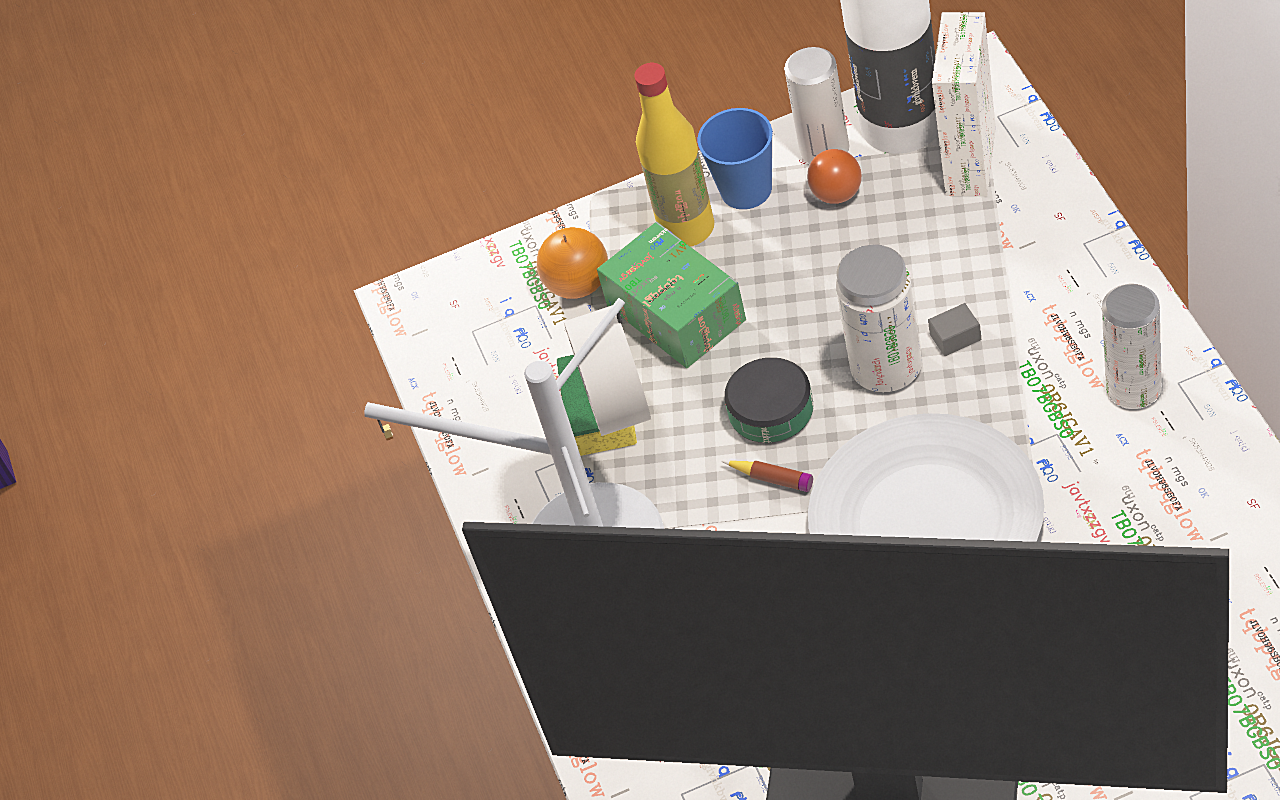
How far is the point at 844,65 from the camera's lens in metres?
3.793

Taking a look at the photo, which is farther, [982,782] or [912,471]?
[912,471]

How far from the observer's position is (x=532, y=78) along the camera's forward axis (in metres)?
3.885

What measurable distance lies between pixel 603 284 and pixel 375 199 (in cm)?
116.5

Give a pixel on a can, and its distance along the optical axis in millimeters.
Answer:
(769,400), 2576 millimeters

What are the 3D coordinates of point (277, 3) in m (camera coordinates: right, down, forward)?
(-0.560, -0.612, 4.077)

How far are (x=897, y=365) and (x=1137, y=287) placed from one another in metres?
0.248

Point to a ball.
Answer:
(834, 176)

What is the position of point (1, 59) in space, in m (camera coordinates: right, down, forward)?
(-0.993, -0.530, 4.109)

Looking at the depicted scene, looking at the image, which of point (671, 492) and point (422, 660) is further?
point (422, 660)

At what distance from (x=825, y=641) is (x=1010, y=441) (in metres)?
0.491

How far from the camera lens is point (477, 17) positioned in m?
3.982

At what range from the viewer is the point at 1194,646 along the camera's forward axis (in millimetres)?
2015

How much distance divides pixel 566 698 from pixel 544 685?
2.5cm

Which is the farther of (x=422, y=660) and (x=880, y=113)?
(x=422, y=660)

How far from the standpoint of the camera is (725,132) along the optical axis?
2.764 metres

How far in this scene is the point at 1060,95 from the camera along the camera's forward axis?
12.098 feet

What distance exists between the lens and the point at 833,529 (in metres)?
2.499

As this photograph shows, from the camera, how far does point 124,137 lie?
395.8 cm
